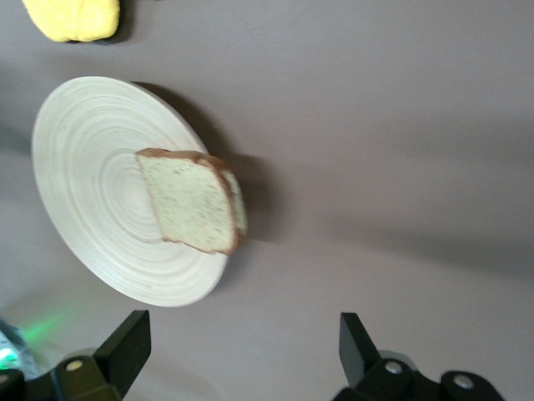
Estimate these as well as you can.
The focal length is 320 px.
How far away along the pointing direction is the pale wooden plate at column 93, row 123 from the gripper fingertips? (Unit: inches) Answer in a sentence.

Only counting the approach direction, the pale wooden plate at column 93, row 123 is forward of the fingertip plane by 9.4in.

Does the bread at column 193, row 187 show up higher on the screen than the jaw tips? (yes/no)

Yes.

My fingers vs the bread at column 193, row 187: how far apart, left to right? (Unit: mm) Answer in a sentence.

Laterally, the bread at column 193, row 187 lies away from the gripper tips by 63mm left.

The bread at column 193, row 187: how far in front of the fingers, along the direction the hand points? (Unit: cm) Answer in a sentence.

In the pointing direction, the distance still to close between the jaws and the bread at column 193, row 187 is 16.8cm.

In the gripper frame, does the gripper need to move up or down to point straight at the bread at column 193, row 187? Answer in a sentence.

For pointing at the bread at column 193, row 187, the required vertical shift in the gripper's own frame is up.

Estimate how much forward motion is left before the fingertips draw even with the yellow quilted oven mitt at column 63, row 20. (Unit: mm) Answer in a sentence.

The fingertips would come level with the yellow quilted oven mitt at column 63, row 20 after a forward move of 211mm.

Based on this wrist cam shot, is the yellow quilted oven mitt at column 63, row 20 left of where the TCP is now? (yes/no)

Yes

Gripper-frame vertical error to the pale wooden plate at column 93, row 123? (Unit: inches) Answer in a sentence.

The up/down move of the end effector in its own frame that lines it up with the pale wooden plate at column 93, row 123 is 5.0in up.

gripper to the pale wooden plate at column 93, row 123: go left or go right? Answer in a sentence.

In the photo, the pale wooden plate at column 93, row 123 is found to the left of the gripper.

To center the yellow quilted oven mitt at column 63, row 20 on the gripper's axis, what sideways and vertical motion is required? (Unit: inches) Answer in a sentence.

The alignment correction needed for the yellow quilted oven mitt at column 63, row 20 in the gripper's own frame is 8.2in left and 9.1in up.

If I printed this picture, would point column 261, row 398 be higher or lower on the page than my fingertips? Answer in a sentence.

Point column 261, row 398 is lower in the picture.

